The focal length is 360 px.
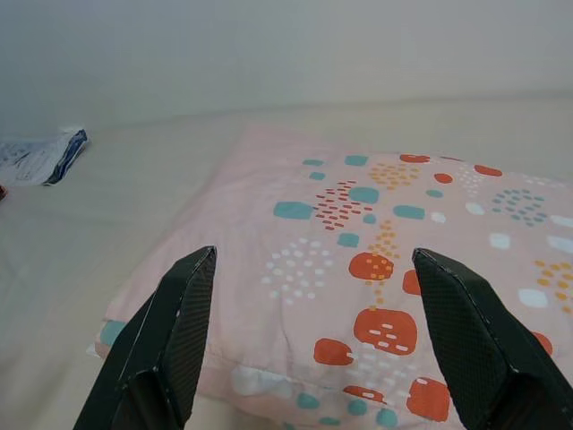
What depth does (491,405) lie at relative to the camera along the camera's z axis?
2.81 inches

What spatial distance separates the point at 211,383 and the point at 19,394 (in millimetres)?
303

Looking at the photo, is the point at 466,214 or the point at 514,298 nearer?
the point at 514,298

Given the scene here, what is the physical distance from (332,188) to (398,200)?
6.8 cm

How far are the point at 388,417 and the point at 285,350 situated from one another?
85 millimetres

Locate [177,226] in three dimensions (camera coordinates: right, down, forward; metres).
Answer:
(-0.108, 0.015, 0.369)

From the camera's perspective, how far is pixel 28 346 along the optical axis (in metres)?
0.492

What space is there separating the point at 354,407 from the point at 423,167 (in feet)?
0.858

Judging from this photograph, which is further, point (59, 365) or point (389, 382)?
point (59, 365)

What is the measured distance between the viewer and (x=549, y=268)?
297 millimetres

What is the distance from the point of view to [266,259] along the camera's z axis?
1.076 ft

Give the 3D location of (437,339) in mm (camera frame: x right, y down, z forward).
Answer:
(41, 34, 98)

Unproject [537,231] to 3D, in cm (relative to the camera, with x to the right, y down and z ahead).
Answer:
(22.6, 1.8, 32.7)

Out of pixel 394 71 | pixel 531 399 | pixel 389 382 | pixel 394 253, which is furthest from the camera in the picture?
pixel 394 71

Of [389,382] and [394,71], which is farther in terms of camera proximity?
[394,71]

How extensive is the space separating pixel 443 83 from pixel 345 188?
0.576 metres

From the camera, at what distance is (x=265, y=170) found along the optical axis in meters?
0.417

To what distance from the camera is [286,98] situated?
2.789ft

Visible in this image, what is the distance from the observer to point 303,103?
0.857 metres

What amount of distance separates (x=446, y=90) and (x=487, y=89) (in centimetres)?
8.9

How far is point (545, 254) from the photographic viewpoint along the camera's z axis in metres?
0.307

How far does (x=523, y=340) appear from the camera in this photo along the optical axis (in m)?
0.071

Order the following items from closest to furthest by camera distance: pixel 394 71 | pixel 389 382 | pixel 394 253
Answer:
pixel 389 382 < pixel 394 253 < pixel 394 71
